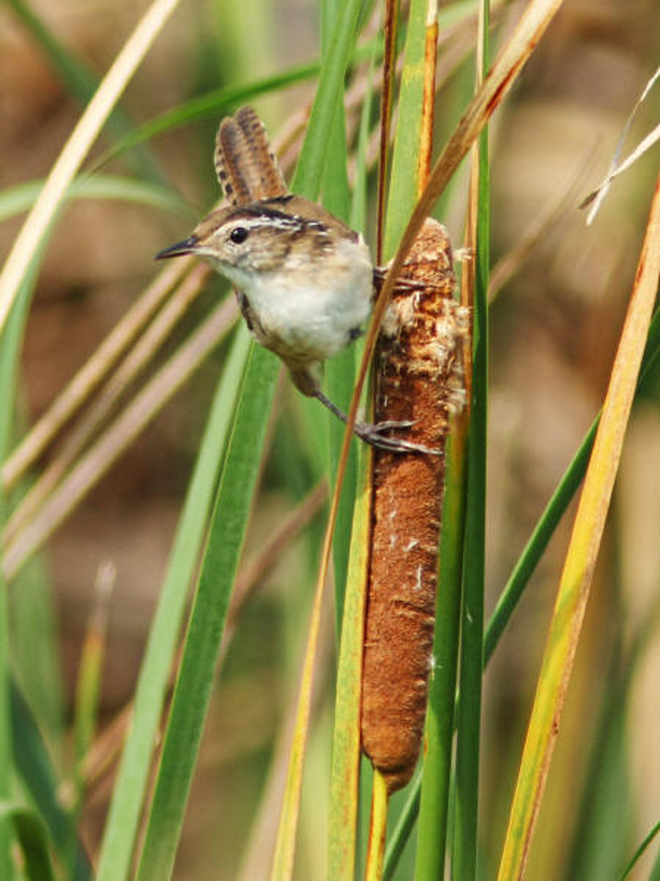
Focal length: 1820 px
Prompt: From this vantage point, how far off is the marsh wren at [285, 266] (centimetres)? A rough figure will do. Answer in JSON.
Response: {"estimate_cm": 52}

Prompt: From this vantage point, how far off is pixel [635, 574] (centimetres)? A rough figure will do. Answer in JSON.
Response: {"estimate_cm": 63}

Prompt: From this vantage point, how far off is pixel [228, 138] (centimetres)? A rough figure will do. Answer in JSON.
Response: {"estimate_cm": 53}

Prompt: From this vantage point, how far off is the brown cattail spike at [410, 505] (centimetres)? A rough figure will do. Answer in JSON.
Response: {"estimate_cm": 40}

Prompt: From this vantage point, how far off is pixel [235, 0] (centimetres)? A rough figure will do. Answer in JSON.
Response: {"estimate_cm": 61}

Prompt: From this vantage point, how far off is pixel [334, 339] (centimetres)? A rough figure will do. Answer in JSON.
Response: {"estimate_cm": 49}

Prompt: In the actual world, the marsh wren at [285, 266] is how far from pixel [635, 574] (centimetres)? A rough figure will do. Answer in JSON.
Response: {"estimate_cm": 18}

